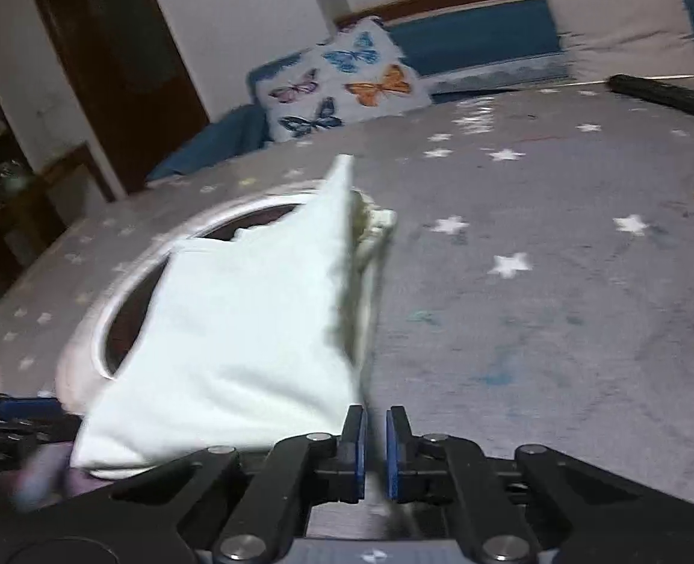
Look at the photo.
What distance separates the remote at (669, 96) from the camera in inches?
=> 14.4 inches
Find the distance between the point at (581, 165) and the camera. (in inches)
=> 12.7 inches
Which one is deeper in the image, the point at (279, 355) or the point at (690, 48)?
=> the point at (690, 48)
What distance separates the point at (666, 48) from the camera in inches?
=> 47.2 inches
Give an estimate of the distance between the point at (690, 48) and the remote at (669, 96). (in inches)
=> 56.2 inches
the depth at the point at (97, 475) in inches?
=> 8.8 inches
